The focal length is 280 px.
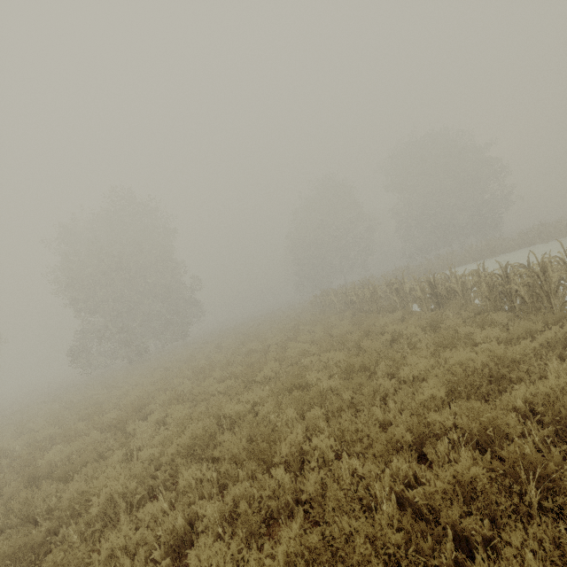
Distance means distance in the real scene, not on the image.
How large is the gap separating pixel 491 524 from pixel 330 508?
1541mm

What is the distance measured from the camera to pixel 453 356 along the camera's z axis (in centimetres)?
635

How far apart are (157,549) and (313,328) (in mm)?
12510

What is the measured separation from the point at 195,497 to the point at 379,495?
2.97 metres

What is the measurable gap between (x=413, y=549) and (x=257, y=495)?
6.95 feet

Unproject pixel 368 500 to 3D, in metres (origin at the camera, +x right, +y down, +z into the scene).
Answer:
(0.98, 2.51, 3.28)

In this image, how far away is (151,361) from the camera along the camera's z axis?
24.3 meters

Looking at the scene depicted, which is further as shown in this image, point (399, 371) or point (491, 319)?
point (491, 319)

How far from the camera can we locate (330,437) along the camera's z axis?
471 centimetres

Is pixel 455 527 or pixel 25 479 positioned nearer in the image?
pixel 455 527

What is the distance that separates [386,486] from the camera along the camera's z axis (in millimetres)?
3289

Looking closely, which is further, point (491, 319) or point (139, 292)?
point (139, 292)

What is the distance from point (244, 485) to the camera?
4.16m

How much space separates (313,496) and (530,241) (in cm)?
3241

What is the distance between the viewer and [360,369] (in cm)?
716

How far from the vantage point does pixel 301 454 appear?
15.4 feet

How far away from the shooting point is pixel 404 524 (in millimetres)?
2623

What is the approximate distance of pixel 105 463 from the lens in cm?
588

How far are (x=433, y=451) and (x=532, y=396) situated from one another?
1.76m

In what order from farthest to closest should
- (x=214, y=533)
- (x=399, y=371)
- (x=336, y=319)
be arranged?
(x=336, y=319)
(x=399, y=371)
(x=214, y=533)

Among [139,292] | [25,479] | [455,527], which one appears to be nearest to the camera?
[455,527]
